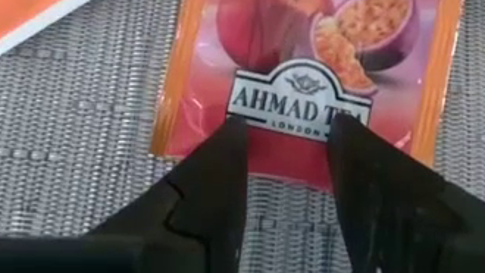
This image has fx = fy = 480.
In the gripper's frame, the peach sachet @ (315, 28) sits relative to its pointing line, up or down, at 28 millimetres up.
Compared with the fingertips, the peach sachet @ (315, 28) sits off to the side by 4 millimetres to the right.
